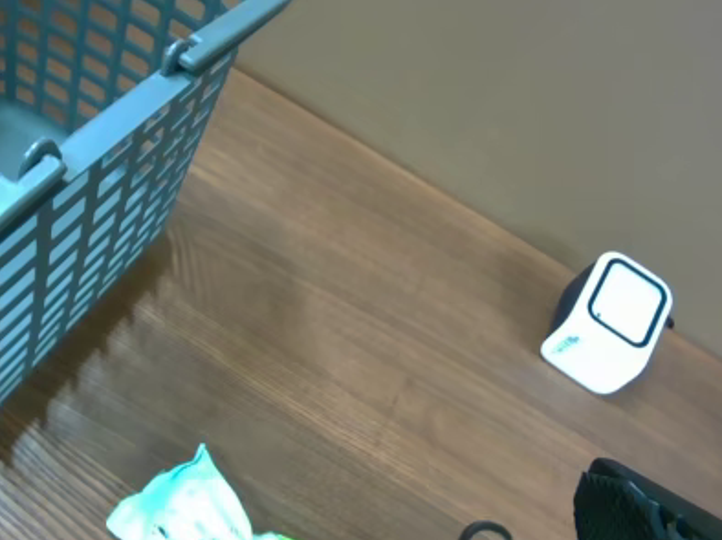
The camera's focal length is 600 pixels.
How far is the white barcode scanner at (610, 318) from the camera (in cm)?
63.7
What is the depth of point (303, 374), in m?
0.53
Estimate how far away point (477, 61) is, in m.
0.63
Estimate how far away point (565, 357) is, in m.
0.62
